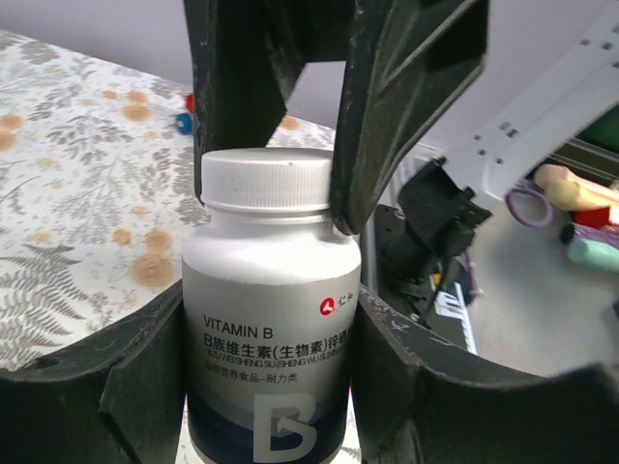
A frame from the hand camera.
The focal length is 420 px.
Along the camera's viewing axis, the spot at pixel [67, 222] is 0.434 meters out.
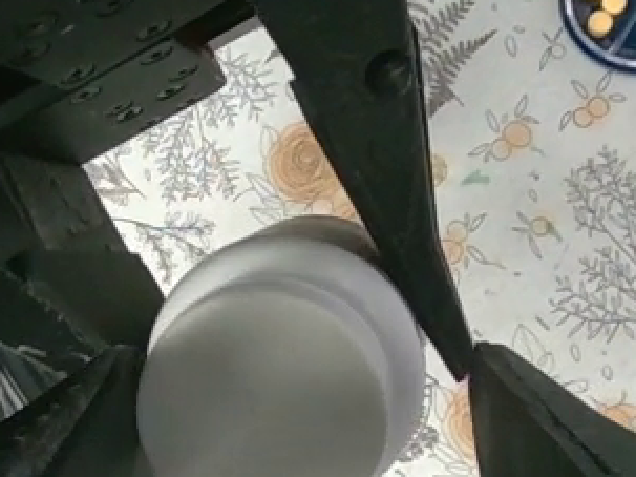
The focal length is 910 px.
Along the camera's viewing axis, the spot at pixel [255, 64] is 0.448 meters out.
